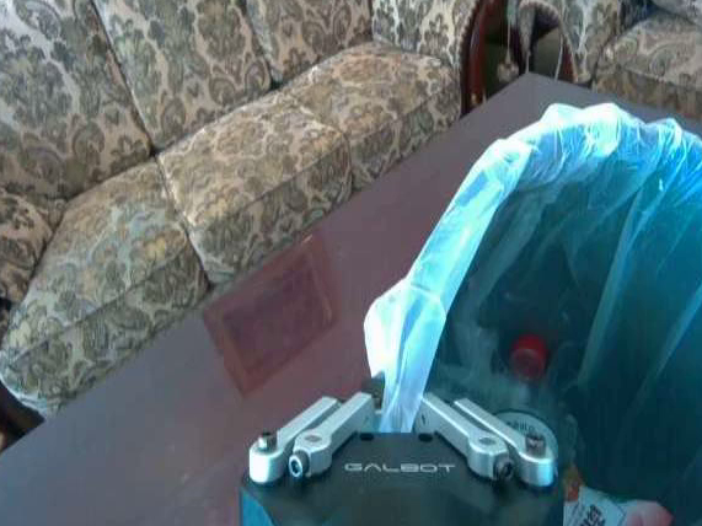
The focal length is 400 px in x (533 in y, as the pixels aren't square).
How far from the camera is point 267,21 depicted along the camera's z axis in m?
1.671

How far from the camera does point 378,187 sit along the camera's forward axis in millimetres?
1006

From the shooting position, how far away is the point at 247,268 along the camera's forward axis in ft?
4.274

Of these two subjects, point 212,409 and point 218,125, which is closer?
point 212,409

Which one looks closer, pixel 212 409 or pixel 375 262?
pixel 212 409

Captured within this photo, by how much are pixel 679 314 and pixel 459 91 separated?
1414 millimetres

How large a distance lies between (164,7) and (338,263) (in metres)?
1.180

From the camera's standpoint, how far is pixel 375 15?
6.116 ft

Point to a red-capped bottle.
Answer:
(526, 354)

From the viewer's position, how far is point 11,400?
1.117 m

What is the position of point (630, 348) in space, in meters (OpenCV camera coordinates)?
(0.194, 0.045, 0.268)

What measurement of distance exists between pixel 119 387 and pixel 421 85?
46.92 inches

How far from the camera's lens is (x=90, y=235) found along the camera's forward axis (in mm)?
1260

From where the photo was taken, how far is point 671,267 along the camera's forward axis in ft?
0.801

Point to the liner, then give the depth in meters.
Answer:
[461,240], 0.194 meters

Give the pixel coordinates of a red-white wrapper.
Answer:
[606,520]

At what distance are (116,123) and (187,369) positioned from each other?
106.3 centimetres

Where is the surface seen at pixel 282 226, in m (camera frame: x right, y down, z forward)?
(-0.221, -0.090, 1.305)

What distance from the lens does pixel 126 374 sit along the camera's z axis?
2.634 ft

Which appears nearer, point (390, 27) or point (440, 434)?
point (440, 434)
